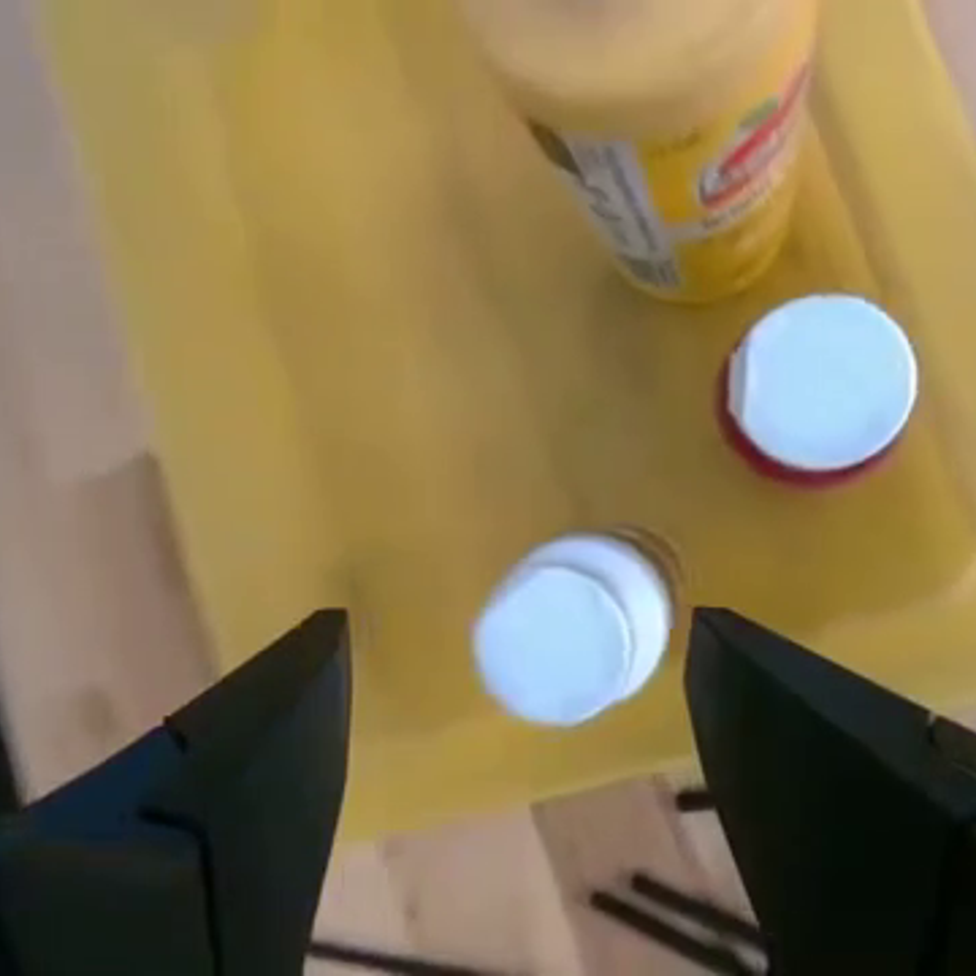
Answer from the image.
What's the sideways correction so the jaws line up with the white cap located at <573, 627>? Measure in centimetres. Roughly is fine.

Right: 1cm

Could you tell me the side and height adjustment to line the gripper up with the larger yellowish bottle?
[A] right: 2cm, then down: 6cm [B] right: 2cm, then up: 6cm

B

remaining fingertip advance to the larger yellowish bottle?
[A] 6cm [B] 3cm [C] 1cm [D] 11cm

B

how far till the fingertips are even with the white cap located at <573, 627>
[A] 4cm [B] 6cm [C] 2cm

A

